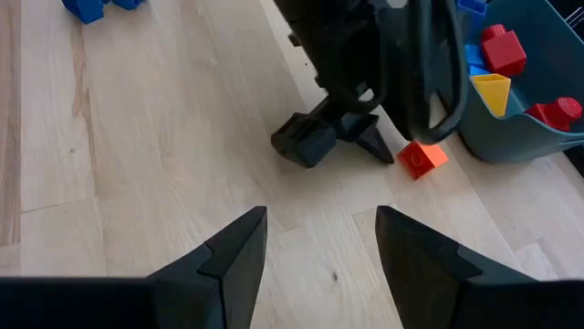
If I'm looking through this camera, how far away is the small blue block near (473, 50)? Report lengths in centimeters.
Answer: That's 34.5 centimeters.
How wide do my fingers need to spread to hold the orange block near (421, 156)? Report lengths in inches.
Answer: I'd estimate 1.4 inches.
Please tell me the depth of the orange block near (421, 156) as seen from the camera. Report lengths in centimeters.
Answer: Around 27.6 centimeters.
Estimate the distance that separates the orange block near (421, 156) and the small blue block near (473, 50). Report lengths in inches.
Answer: My estimate is 6.8 inches.
